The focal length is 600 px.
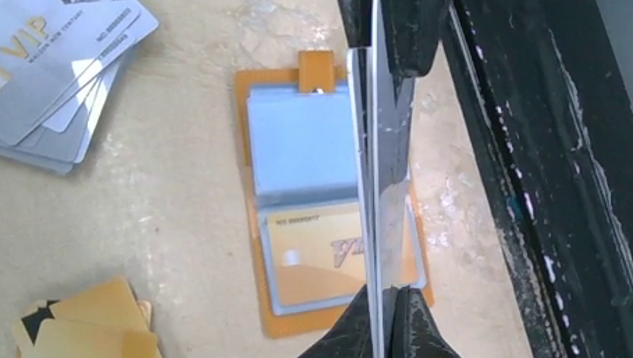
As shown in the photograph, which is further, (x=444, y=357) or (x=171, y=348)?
(x=171, y=348)

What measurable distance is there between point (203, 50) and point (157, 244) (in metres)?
0.119

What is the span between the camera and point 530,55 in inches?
16.51

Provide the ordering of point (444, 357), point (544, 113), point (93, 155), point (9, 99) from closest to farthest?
point (444, 357) < point (9, 99) < point (93, 155) < point (544, 113)

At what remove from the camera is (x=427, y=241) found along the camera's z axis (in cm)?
38.0

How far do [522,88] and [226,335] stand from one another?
258 millimetres

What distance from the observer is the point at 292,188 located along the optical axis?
14.10 inches

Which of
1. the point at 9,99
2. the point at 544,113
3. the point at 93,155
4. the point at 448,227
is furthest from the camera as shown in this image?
the point at 544,113

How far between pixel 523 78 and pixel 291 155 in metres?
0.181

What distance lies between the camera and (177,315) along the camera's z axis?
1.134 ft

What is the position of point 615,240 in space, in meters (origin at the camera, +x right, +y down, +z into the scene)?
(0.214, 0.044, 0.398)

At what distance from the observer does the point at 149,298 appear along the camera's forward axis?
0.346m

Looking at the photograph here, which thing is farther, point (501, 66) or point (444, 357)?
point (501, 66)

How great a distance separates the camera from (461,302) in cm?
37.5

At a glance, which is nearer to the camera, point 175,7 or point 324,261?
point 324,261

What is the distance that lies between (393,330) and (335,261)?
24.3 cm

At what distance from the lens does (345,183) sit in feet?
1.197

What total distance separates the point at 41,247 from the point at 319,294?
14.8 centimetres

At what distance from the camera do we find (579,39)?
42.6cm

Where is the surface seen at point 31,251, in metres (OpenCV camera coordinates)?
(-0.146, 0.038, 0.341)

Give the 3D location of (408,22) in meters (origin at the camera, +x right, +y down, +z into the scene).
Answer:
(0.017, -0.028, 0.109)

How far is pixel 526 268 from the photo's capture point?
38.9 cm

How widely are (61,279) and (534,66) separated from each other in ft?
1.083
